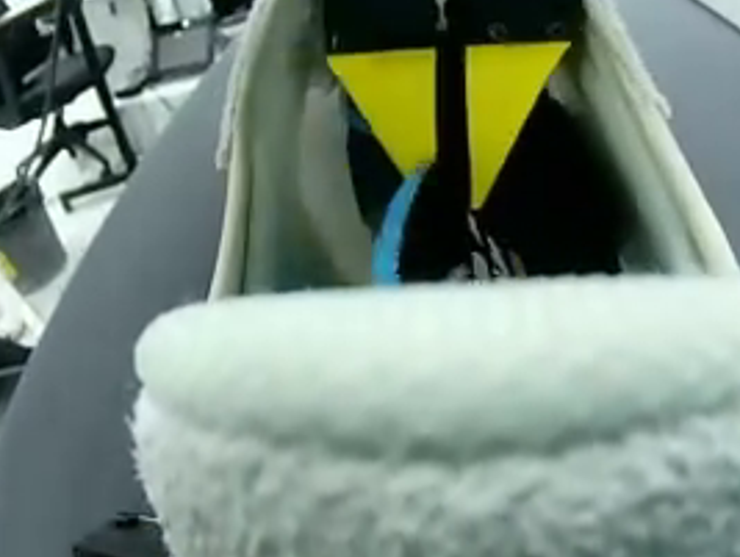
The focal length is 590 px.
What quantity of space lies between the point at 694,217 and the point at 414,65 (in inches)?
2.26

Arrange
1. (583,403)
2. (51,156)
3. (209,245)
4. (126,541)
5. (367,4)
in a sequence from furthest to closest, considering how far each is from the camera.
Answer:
(51,156) → (209,245) → (367,4) → (126,541) → (583,403)

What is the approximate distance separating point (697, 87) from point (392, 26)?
256 mm

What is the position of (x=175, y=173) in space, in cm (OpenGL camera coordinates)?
(-10.7, 5.6, -30.3)

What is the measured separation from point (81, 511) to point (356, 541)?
155 millimetres

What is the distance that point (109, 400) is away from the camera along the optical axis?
189 millimetres

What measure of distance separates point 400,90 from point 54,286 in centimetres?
187.4

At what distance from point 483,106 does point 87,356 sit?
0.177m

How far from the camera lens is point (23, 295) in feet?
5.457

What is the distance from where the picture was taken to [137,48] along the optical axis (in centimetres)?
218.7

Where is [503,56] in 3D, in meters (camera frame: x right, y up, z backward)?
(0.023, 0.042, -0.103)

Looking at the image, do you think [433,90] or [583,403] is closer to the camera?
[583,403]

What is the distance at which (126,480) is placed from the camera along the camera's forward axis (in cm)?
16.2

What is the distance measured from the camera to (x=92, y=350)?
8.28 inches

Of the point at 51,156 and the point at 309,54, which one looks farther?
the point at 51,156

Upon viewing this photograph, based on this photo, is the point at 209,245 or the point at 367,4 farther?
the point at 209,245

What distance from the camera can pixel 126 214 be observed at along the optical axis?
28.2 centimetres

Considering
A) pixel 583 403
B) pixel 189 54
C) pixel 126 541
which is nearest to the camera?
pixel 583 403

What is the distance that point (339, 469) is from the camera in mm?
43

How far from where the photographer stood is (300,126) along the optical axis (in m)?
0.119

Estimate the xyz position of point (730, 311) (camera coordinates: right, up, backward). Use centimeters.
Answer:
(2.9, -0.3, -4.1)

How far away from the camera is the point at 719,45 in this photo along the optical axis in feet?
1.051

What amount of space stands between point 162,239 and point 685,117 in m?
0.258
